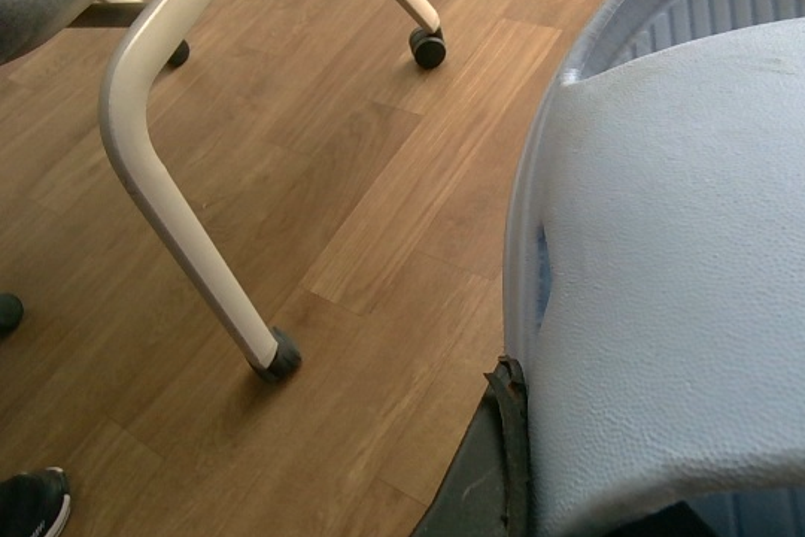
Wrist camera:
**distance from fingertips to the cream chair leg at <167, 18>?**
approx. 43.7 centimetres

